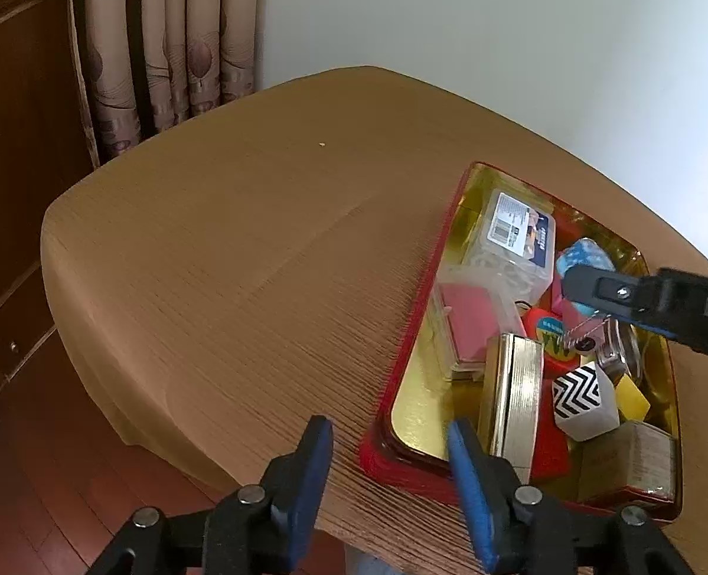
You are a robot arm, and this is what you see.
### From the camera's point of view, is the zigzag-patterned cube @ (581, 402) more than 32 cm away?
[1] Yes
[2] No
2

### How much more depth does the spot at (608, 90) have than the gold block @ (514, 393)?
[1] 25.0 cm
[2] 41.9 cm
1

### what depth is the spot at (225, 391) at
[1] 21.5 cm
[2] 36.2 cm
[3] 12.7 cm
1

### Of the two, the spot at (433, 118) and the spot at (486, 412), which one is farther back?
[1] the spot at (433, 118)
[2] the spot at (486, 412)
1

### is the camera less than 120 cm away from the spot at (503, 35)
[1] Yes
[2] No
1

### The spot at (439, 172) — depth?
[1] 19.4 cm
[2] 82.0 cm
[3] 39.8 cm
3

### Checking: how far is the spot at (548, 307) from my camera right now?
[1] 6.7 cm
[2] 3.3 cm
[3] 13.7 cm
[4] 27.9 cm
4

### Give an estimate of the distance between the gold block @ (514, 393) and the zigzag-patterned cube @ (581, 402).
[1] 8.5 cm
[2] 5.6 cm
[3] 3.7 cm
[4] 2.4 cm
2

